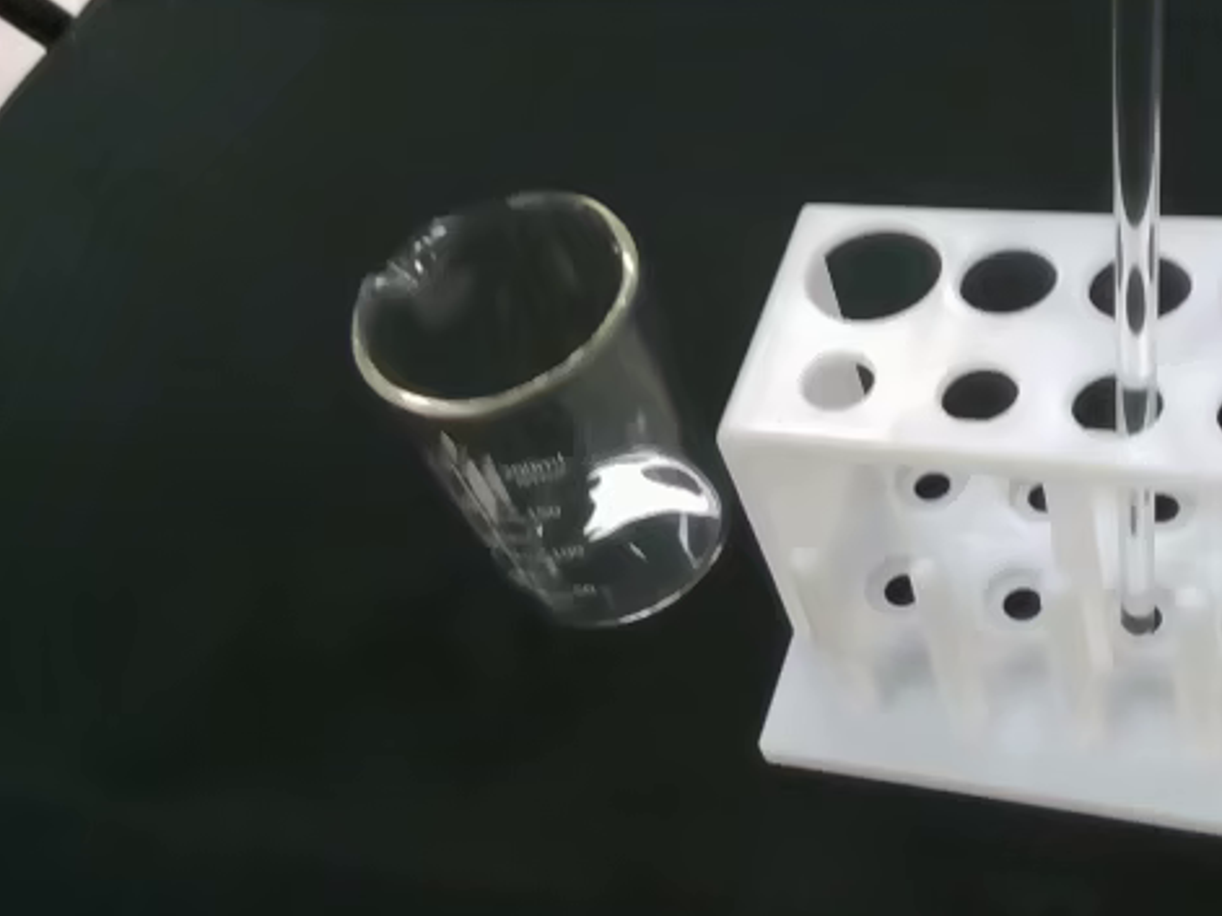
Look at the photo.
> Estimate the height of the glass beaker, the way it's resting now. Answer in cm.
I'd say 9.8 centimeters.
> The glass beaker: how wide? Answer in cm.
5.6 centimeters, roughly.
